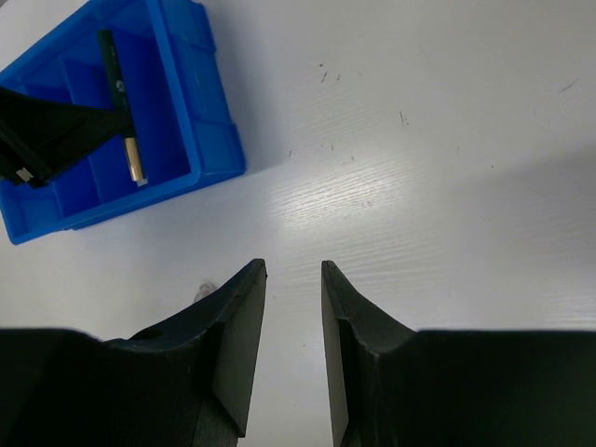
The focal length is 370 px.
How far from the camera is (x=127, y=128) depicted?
12.80 inches

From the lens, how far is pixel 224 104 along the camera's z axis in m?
0.393

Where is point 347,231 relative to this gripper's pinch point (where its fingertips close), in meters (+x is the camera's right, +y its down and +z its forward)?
(0.047, -0.009, 0.213)

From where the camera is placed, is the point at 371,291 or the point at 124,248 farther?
the point at 124,248

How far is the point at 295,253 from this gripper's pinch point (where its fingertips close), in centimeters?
24.3

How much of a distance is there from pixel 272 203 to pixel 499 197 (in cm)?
21.8

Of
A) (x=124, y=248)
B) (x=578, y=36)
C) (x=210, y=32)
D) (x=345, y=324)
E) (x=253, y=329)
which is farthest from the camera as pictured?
(x=124, y=248)

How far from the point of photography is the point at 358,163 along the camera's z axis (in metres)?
0.347

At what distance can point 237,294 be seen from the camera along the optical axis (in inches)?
4.10

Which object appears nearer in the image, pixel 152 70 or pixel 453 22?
pixel 453 22

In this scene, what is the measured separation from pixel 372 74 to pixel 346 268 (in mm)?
186

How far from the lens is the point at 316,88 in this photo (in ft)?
1.157

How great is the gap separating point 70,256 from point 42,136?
343 mm

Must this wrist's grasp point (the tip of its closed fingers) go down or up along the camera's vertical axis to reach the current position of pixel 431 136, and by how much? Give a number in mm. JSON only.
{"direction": "up", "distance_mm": 92}

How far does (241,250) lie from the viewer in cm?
42.2

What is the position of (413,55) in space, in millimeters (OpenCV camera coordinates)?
(91, -142, 311)

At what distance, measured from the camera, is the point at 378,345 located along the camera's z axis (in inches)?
2.61

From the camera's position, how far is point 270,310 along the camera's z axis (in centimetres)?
41.8

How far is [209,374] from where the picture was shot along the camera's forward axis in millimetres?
66

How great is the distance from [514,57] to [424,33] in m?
0.074

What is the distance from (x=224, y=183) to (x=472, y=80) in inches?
10.58

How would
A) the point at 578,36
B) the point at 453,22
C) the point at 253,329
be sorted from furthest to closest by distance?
the point at 453,22 → the point at 578,36 → the point at 253,329

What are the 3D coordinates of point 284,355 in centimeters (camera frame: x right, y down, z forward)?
(-2.5, 15.4, 41.9)

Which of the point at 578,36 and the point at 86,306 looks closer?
the point at 578,36

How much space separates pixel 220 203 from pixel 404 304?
230 mm

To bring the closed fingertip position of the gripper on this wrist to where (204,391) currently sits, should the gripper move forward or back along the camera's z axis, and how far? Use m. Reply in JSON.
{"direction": "back", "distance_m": 0.085}

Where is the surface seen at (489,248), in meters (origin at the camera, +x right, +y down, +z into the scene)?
(0.156, 0.023, 0.310)
